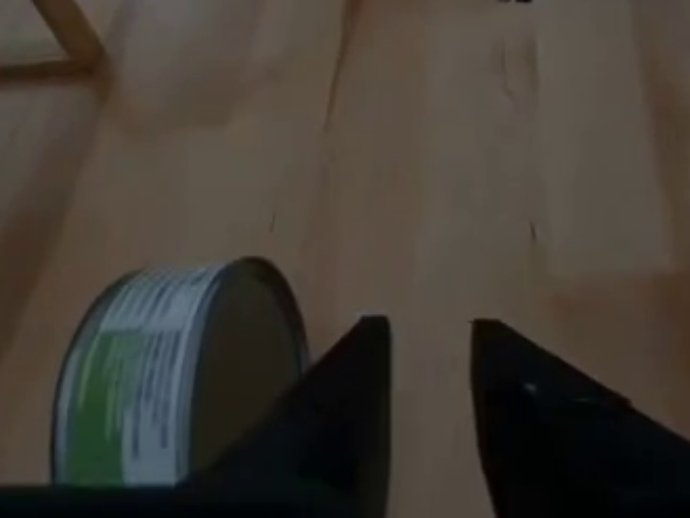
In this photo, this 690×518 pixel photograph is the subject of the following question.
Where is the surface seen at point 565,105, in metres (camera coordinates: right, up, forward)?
(0.091, 0.063, 0.273)

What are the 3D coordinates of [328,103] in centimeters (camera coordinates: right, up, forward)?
(-0.7, 7.0, 30.6)

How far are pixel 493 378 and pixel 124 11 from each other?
0.367 meters

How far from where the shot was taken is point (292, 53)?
13.11 inches

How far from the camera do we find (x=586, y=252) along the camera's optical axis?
0.764 ft

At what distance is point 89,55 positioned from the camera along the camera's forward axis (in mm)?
355

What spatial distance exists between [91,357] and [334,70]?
21.0 centimetres

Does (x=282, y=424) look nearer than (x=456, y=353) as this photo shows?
Yes

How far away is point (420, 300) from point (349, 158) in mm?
78

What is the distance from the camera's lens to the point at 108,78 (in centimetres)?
35.4

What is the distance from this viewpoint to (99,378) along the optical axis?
143 millimetres

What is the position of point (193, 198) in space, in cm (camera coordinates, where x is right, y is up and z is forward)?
(-6.4, 2.6, 29.0)

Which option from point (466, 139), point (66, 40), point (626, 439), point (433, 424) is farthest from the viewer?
point (66, 40)

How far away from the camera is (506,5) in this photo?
323 millimetres

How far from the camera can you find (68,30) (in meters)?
0.343

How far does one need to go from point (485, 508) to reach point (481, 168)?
0.129m

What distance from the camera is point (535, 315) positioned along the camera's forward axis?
22.4 centimetres

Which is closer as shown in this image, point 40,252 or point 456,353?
point 456,353

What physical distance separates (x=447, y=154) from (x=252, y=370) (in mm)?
137

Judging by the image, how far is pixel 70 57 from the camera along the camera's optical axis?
357 mm

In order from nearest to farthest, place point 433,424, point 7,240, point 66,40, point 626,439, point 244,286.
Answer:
point 626,439, point 244,286, point 433,424, point 7,240, point 66,40
